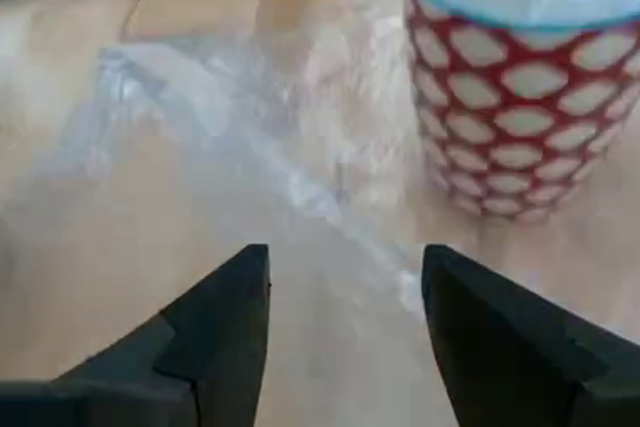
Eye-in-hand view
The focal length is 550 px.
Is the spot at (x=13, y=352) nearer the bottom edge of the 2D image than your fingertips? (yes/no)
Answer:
Yes.
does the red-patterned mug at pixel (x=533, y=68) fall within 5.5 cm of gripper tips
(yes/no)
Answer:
No.
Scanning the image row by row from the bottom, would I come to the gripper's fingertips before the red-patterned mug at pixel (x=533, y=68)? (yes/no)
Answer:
Yes.
